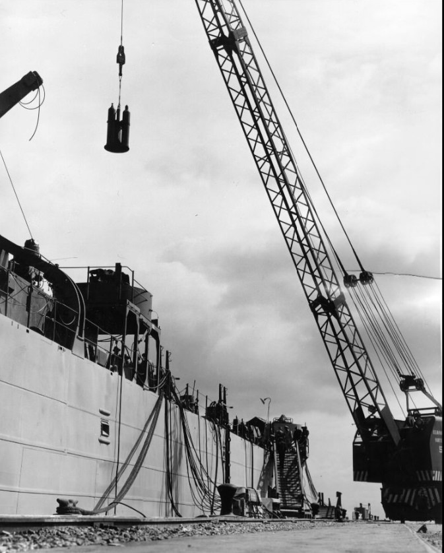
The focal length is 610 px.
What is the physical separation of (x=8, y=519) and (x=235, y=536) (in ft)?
13.0

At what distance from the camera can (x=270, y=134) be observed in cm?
3172

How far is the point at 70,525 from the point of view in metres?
9.43

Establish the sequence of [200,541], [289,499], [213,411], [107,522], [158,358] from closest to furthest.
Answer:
[200,541] → [107,522] → [158,358] → [213,411] → [289,499]

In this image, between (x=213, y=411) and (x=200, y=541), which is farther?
(x=213, y=411)

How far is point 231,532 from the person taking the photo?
12281mm

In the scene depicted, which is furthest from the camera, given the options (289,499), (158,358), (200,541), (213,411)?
(289,499)

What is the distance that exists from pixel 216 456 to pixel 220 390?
12.2ft

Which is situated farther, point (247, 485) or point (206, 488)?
point (247, 485)

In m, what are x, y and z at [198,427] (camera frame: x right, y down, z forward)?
(-1.04, 6.79, 27.50)

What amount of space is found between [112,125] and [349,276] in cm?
1791

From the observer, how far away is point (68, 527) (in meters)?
9.27

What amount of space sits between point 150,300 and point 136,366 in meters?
2.86

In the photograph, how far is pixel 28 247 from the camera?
57.9ft

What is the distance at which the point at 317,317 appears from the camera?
102 feet

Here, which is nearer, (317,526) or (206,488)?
(317,526)

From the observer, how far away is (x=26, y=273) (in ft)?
55.4

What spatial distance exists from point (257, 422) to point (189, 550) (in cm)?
3518

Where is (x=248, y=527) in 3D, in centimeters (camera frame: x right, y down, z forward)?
(62, 589, 1432)

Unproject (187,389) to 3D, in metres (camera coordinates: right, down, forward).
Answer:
(-1.50, 4.82, 26.14)

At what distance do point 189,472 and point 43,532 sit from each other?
58.6 feet

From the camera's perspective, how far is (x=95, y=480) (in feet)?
52.7

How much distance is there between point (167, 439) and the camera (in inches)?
886
